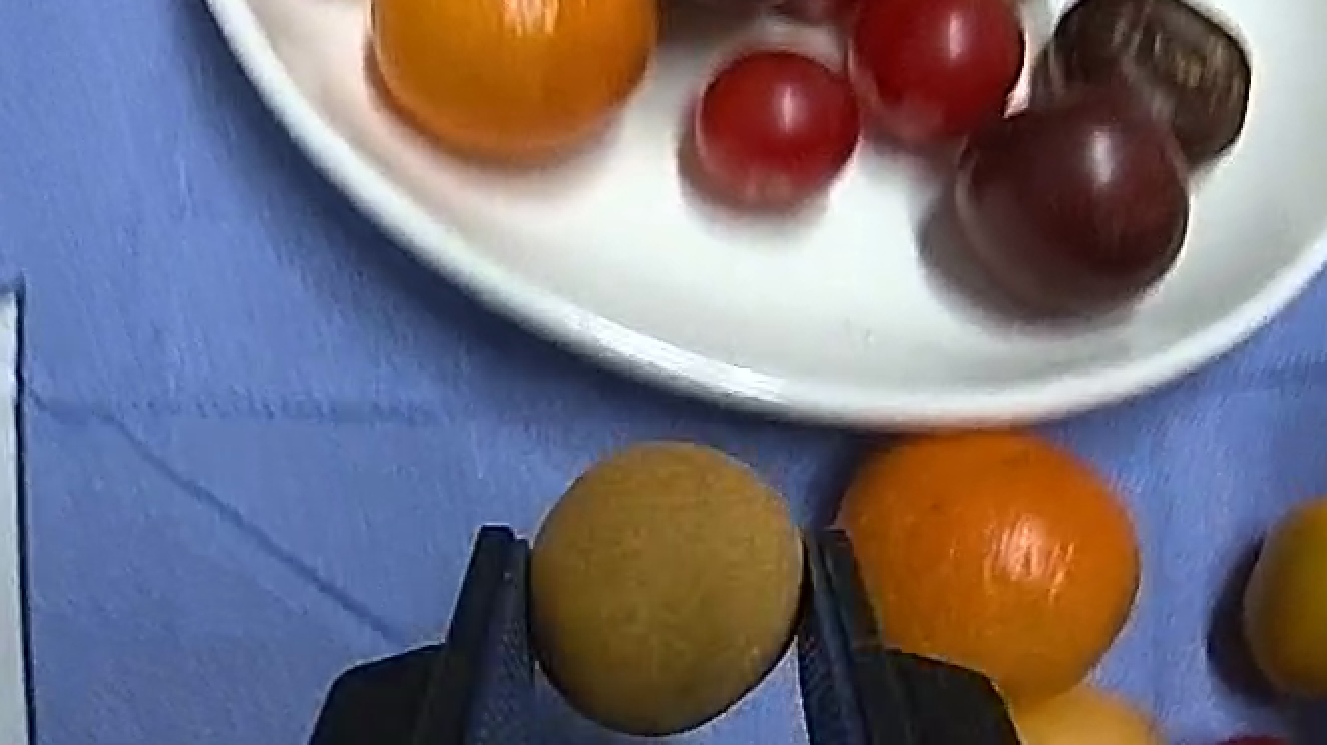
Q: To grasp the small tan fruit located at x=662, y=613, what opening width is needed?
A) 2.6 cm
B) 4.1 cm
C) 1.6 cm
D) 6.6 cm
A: A) 2.6 cm
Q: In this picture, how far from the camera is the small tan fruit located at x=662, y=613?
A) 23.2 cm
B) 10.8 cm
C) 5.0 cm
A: B) 10.8 cm
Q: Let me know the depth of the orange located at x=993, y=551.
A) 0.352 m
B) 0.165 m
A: B) 0.165 m
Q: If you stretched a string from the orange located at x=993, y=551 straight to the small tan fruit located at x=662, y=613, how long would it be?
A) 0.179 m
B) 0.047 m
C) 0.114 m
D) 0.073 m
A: D) 0.073 m
